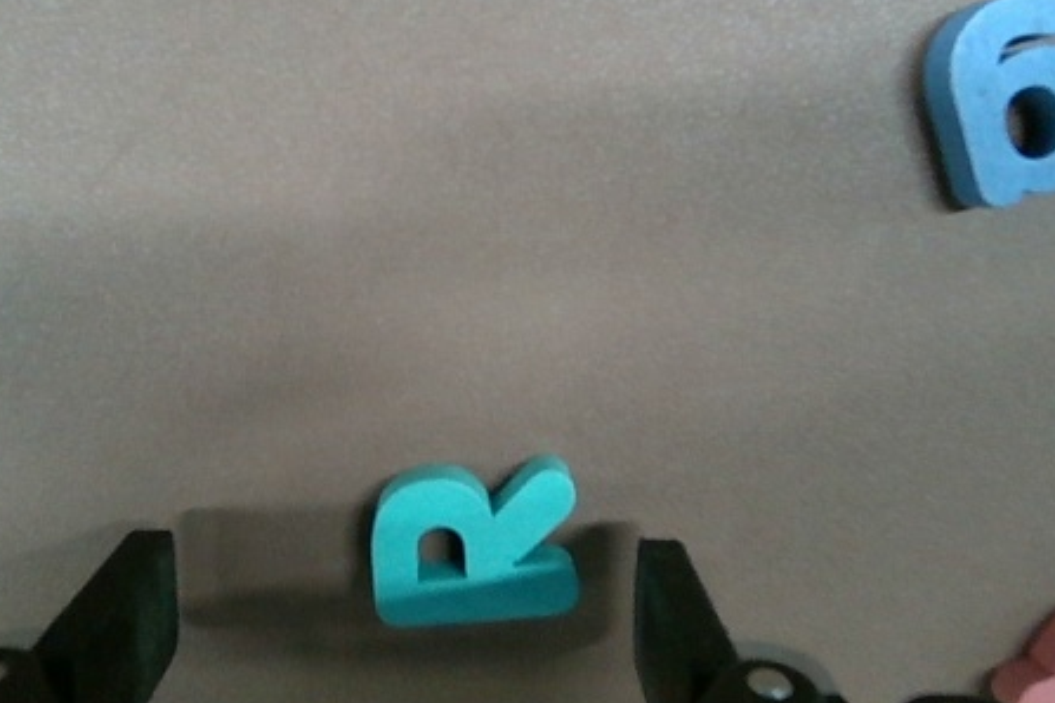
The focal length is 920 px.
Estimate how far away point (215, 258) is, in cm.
14.9
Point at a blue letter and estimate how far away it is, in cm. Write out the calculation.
Position in the image: (983, 83)
Opposite edges: (987, 3), (1041, 191)
Size in the image = √((1041 − 987)² + (191 − 3)²) = 196 px
True size ≈ 3.2 cm
Depth = focal length × true size ÷ size in the image = 920 × 3.2 ÷ 196 = 15.0 cm
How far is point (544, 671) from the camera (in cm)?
16.0
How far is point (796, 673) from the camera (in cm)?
10.9
